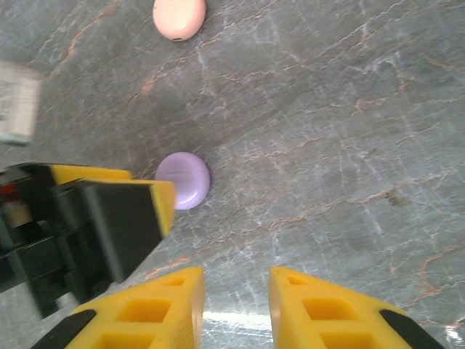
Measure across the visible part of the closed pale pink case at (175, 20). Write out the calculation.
True size ≈ 4.7 cm
Edge pixels: (153, 20), (204, 20)
Size in pixels = 204 - 153 = 51 px
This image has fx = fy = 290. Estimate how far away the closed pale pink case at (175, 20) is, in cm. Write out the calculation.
Depth = focal length * true size / size in pixels = 290 * 4.7 / 51 = 26.7 cm
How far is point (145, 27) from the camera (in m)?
0.279
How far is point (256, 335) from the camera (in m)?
0.232
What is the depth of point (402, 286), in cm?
20.0
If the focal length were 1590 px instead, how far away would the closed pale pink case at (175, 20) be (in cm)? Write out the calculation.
Depth = focal length * true size / size in pixels = 1590 * 4.7 / 51 = 146.5 cm
